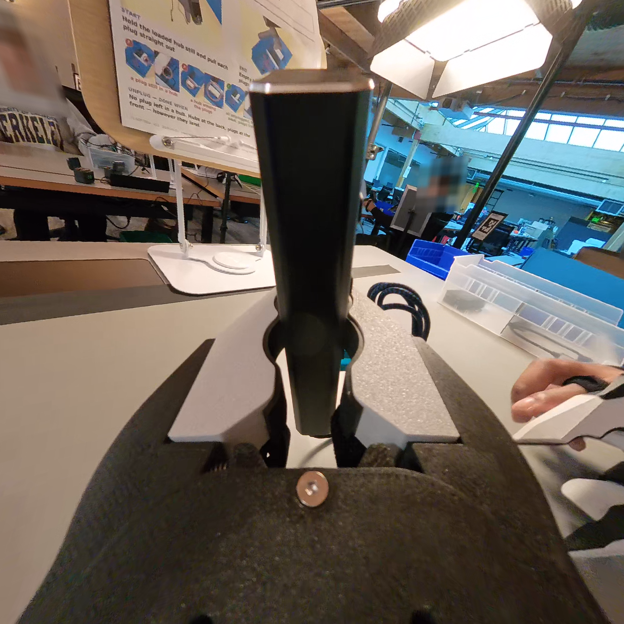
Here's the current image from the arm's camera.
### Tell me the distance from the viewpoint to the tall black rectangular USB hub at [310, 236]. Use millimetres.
68 mm

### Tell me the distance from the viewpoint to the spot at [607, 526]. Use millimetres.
170 mm

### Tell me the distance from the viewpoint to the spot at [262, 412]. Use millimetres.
69 mm

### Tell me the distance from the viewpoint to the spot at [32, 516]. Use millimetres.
135 mm

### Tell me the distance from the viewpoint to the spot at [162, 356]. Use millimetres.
246 mm

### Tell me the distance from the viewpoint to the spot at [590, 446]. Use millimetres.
300 mm

